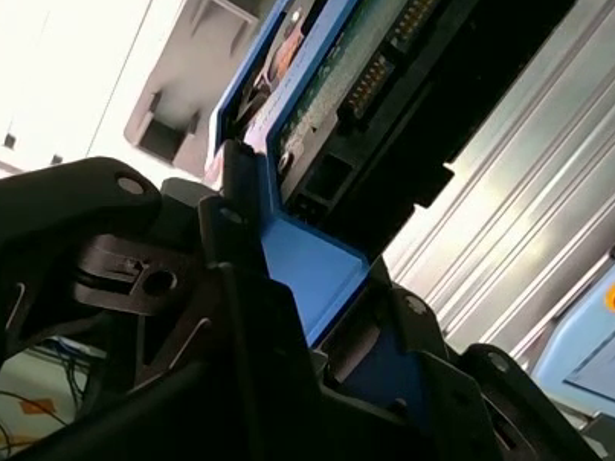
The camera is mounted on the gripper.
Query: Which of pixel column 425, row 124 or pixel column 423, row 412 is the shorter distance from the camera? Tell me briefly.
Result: Pixel column 423, row 412, by the look of it.
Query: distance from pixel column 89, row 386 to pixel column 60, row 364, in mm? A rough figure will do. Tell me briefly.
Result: roughly 102 millimetres
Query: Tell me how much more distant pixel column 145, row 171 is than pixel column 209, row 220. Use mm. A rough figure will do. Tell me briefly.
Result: Around 381 millimetres, I think.
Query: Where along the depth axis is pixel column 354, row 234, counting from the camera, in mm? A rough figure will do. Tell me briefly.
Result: 136 millimetres from the camera.
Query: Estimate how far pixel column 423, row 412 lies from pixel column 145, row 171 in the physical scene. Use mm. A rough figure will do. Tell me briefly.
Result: Around 432 millimetres.
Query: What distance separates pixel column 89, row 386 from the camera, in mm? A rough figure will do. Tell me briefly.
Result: 1391 millimetres, roughly.
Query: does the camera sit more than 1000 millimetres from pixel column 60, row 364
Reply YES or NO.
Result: YES
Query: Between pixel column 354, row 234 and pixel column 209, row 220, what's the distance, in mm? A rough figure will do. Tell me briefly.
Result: Somewhere around 37 millimetres.
